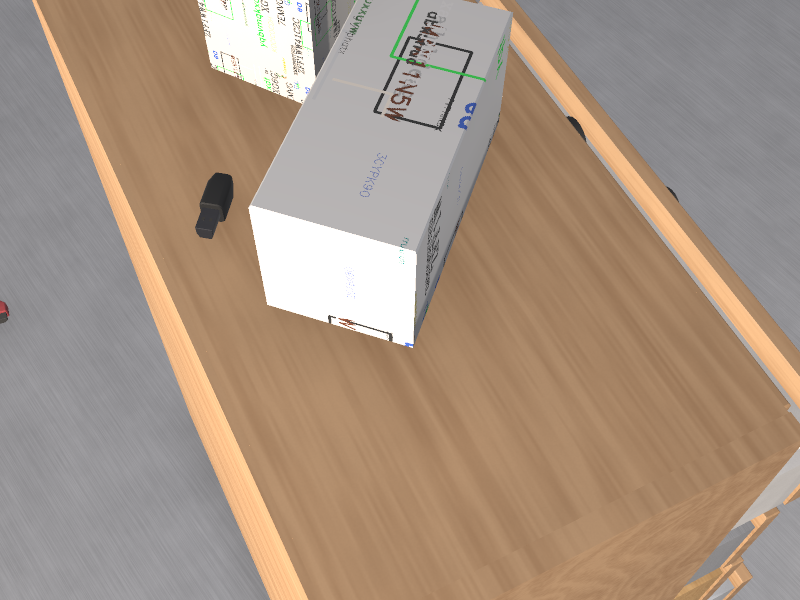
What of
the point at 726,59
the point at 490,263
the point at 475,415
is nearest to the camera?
the point at 475,415

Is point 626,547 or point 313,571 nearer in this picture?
point 313,571

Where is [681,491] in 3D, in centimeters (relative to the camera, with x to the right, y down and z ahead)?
(11.2, 7.6, 40.7)

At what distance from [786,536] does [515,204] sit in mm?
703

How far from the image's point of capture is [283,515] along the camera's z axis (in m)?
0.401

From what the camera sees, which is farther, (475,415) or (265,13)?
(265,13)

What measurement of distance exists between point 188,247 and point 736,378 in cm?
24.9

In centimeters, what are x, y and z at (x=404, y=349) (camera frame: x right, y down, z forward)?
(0.2, 2.1, 44.0)

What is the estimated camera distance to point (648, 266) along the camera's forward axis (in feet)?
1.523

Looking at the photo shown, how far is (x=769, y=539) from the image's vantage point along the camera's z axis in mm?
1030

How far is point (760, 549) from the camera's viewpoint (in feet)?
3.361

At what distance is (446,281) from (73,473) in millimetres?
727

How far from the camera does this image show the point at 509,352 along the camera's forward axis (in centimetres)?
44.0

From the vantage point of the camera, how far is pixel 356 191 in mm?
395

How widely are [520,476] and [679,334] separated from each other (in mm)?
99

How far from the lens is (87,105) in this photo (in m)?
0.513

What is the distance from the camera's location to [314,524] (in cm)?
39.9
